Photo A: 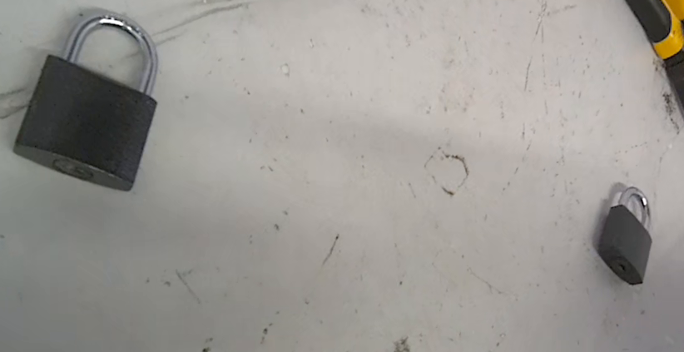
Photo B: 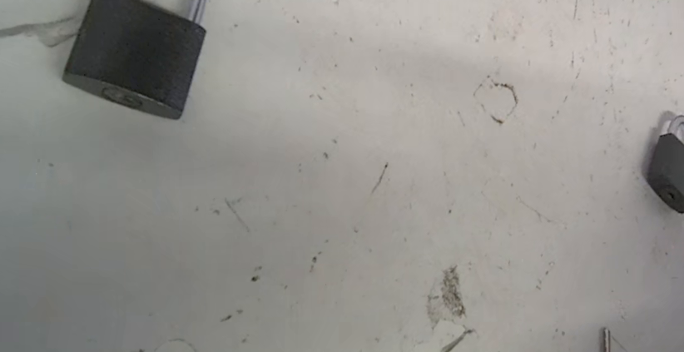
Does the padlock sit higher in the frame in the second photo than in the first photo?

Yes.

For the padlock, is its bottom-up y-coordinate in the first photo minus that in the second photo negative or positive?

Negative.

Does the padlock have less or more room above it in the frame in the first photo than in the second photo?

More.

